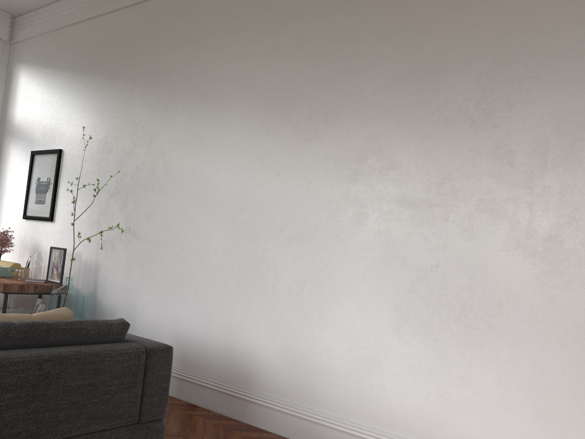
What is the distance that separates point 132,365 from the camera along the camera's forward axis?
10.2 ft

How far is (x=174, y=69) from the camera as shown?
5.11 m

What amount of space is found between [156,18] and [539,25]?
3.59 m

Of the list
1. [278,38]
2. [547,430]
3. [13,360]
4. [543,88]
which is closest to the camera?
[13,360]

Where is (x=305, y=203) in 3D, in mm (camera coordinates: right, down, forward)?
(95, -117, 4020)

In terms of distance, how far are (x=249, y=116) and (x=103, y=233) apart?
2.10 meters

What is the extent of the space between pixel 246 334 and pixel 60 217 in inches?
117

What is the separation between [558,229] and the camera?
299 centimetres

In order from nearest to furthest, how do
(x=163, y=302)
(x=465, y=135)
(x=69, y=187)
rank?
(x=465, y=135) → (x=163, y=302) → (x=69, y=187)

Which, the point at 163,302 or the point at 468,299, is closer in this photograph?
the point at 468,299

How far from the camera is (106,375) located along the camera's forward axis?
2.98 m

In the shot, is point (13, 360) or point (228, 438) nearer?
point (13, 360)

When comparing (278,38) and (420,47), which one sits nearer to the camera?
(420,47)

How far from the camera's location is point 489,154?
10.7ft

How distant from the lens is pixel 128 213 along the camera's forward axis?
17.3 ft

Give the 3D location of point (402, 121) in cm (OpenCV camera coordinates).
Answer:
(72, -64, 363)

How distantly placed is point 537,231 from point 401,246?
0.82 meters

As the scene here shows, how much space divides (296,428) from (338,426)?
36 cm

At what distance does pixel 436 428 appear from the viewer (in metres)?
3.24

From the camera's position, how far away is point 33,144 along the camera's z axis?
6525 mm

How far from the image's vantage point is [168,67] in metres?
5.17

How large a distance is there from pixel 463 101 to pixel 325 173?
105cm

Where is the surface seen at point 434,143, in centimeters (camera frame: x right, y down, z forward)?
(89, -47, 348)
